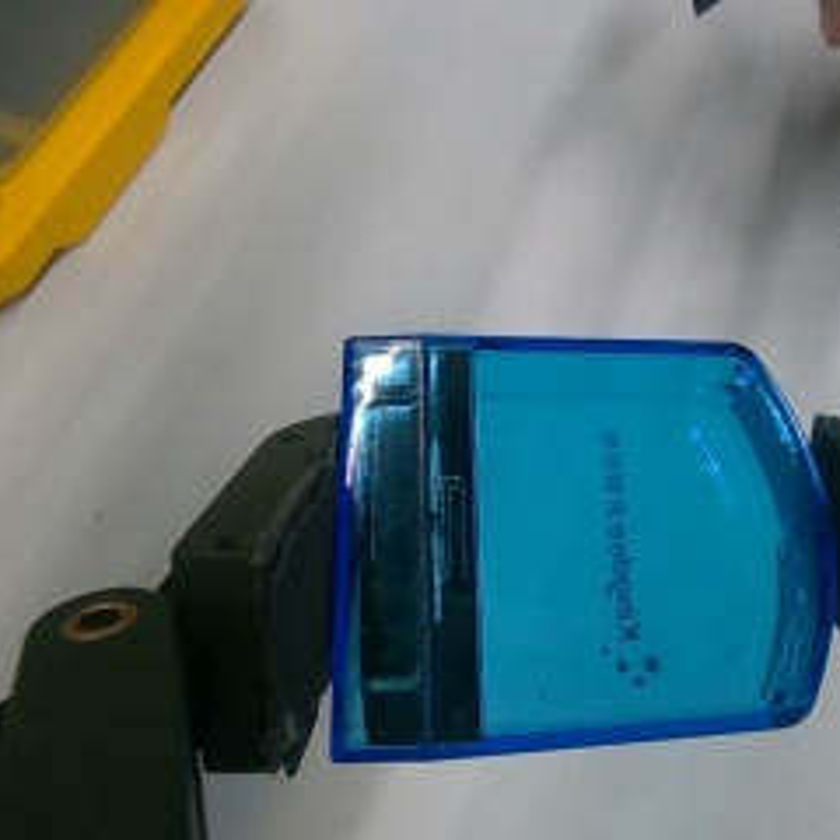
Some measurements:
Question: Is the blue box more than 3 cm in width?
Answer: Yes

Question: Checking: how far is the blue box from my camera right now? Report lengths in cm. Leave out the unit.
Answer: 8.1

